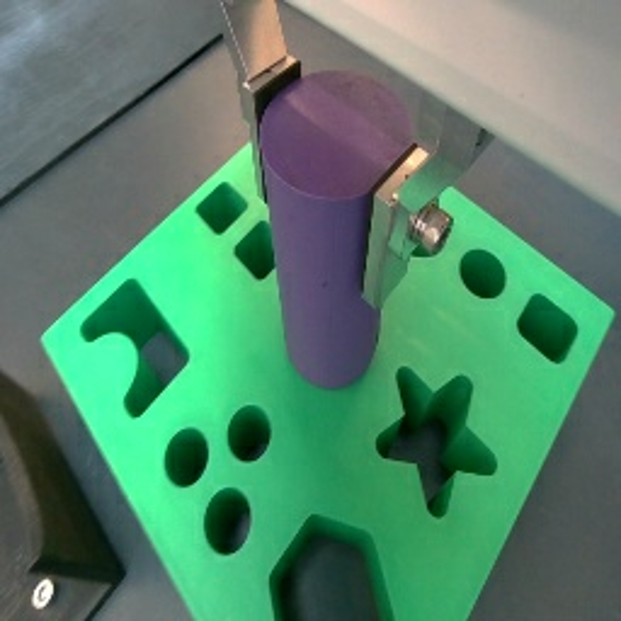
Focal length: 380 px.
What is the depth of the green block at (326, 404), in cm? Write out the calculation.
Actual size: about 24.5 cm
Edges: (93, 291), (523, 500)
Apparent size = sqrt((523 - 93)^2 + (500 - 291)^2) = 478 px
Distance = focal length * actual size / apparent size = 380 * 24.5 / 478 = 19.5 cm
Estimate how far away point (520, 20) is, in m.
0.062
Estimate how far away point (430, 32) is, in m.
0.073
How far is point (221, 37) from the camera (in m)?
0.417
